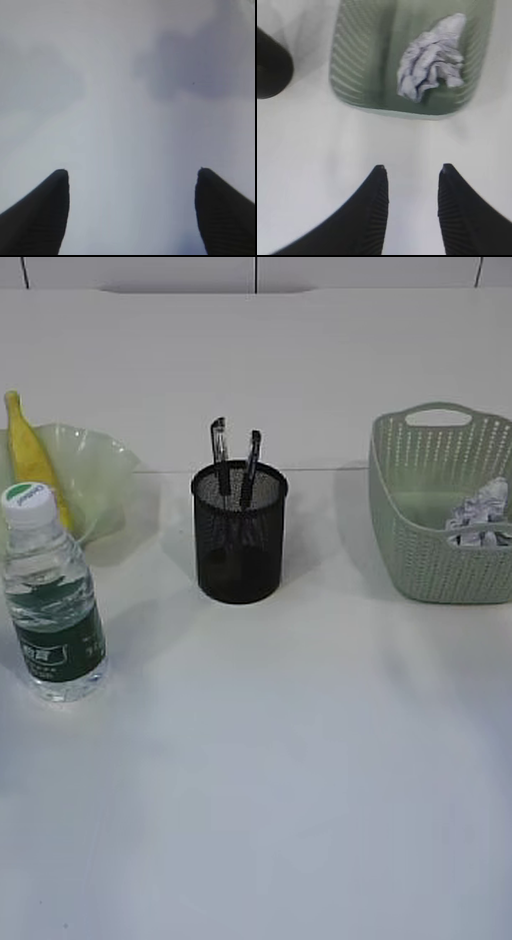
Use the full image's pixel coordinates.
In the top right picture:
<question>Looking through the gripper camera, what's the vertical distance between the gripper's aim line and the basket @ (355, 59)?</question>
<answer>0.9cm up</answer>
<question>I need to center on the basket @ (355, 59). Shift left or right?</question>
<answer>left</answer>
<question>10cm forward along the gripper axis — would that still leave it short of the basket @ (355, 59)? Reply YES or NO.</question>
<answer>YES</answer>
